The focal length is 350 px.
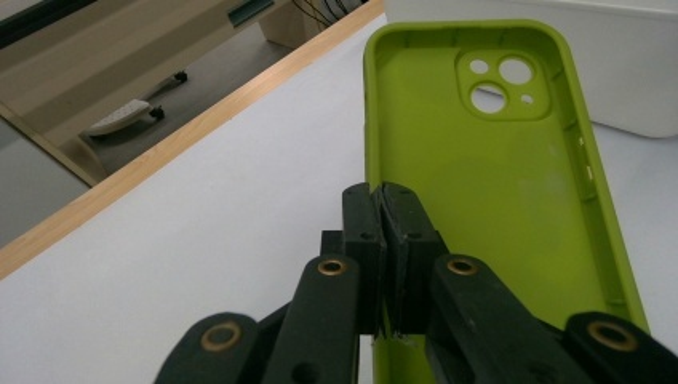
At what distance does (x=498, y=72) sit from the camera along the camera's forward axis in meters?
0.124

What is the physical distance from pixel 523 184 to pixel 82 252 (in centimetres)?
39.6

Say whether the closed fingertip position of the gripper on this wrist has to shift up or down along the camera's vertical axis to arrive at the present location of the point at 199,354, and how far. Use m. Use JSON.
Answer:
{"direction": "down", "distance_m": 0.017}

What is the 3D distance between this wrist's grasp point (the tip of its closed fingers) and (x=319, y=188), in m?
0.199

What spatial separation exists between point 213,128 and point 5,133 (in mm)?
1066

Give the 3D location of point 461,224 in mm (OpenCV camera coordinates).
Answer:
(34, 9, 98)

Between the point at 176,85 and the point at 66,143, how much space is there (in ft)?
2.649

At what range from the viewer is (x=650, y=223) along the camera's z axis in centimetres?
21.3

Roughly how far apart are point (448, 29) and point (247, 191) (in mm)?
253

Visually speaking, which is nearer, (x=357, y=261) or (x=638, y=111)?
(x=357, y=261)

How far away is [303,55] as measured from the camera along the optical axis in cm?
52.4

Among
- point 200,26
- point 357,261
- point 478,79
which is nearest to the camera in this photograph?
point 357,261

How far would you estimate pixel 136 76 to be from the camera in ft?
4.146

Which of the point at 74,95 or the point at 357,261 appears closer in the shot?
the point at 357,261

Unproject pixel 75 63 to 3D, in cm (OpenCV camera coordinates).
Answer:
(-86.9, -42.4, 113.2)

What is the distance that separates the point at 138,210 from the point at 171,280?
114 millimetres

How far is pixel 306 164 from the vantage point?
1.098 ft

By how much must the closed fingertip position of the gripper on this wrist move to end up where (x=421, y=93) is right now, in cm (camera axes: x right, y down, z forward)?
(1.8, -4.1, 0.6)

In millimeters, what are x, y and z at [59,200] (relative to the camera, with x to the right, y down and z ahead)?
(-1011, 32, 1242)

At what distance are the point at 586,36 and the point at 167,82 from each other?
7.357 feet

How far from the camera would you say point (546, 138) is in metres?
0.107

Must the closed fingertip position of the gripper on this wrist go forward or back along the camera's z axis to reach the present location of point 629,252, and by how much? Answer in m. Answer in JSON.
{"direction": "forward", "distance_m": 0.092}

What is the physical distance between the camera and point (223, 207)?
328mm

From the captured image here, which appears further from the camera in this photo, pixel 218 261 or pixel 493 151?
pixel 218 261

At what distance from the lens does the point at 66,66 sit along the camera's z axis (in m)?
1.118

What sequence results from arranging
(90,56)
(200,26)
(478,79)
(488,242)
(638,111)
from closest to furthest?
(488,242) → (478,79) → (638,111) → (90,56) → (200,26)

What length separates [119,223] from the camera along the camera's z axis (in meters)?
0.354
